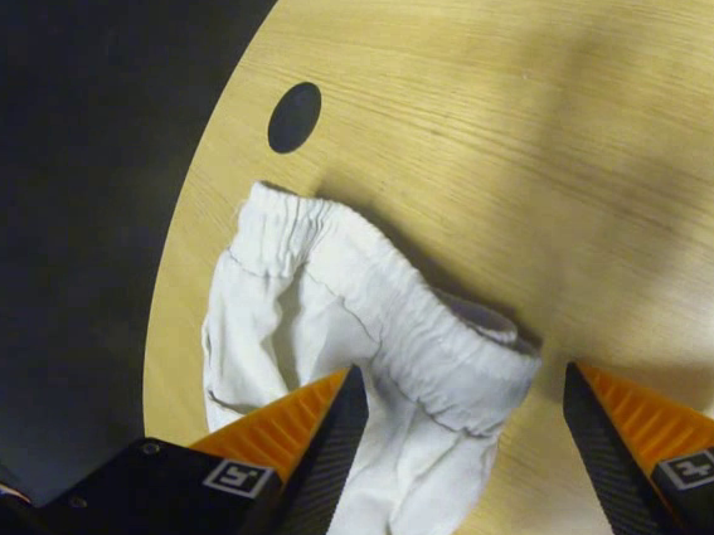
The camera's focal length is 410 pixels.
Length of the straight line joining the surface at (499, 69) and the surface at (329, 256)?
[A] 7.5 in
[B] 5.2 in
B
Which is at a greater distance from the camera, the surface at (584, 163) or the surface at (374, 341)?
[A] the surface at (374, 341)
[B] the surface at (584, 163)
A
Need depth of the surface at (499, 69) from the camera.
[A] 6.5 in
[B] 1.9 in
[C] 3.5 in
A
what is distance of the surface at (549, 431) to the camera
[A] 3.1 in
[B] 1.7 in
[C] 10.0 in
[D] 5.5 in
D
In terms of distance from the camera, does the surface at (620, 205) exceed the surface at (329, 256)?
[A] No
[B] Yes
A
